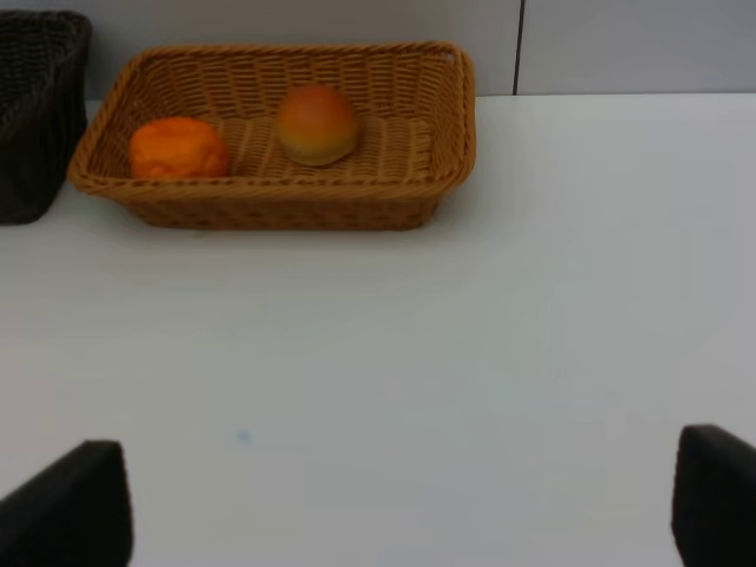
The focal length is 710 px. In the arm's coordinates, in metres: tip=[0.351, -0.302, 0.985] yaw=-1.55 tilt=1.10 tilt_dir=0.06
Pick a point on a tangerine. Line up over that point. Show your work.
Tangerine: at (177, 147)
Spot straight below the gripper: below the image
Offset right in the image: about -0.162 m
Offset up in the image: about 0.361 m
Image right, in the arm's axes = (cos(yaw), sin(yaw)) = (cos(-1.55), sin(-1.55)) = (0.021, -1.000)
Image up, in the arm's axes = (-sin(yaw), cos(yaw)) = (1.000, 0.021)
Move = offset right * image right + offset up * image up = -0.162 * (0.021, -1.000) + 0.361 * (1.000, 0.021) = (0.358, 0.170) m
New position = tip + move = (0.351, -0.302) + (0.358, 0.170) = (0.709, -0.132) m
Length of the move = sqrt(0.358^2 + 0.170^2) = 0.396 m
Lined up before moving (within 0.02 m)? 0.396 >= 0.02, so no
